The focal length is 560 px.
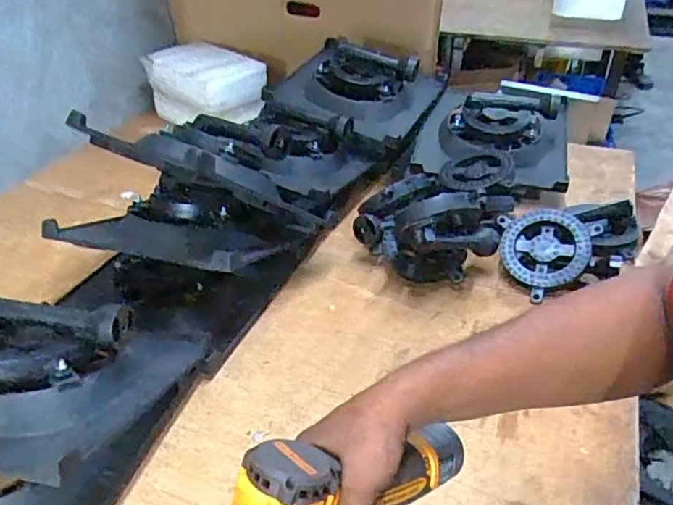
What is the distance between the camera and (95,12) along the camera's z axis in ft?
4.092

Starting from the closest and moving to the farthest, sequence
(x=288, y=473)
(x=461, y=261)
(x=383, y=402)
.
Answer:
1. (x=288, y=473)
2. (x=383, y=402)
3. (x=461, y=261)

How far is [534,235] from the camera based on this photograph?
889 millimetres

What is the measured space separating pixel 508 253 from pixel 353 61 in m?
0.522

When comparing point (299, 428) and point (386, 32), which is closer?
point (299, 428)

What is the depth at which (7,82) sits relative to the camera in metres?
1.127

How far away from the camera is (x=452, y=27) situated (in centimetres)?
249.5

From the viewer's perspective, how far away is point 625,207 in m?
0.982

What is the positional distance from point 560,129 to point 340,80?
443 mm

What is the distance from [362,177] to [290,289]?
0.295m

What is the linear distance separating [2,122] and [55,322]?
71.7cm

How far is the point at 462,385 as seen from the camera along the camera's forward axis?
16.22 inches

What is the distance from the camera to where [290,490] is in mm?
334

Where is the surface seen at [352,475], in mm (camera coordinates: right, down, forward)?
(11, 149, 372)

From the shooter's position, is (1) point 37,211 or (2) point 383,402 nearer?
(2) point 383,402

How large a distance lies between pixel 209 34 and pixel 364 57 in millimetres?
565

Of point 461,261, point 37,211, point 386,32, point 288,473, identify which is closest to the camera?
point 288,473

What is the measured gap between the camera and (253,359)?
76.3 centimetres

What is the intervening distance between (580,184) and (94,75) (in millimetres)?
1089

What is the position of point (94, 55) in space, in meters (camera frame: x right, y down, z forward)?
(-0.536, -0.437, 1.279)

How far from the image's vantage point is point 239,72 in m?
1.265

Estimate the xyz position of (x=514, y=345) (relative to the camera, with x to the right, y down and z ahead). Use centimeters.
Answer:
(13.3, 7.0, 41.3)

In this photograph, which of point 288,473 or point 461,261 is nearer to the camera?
point 288,473
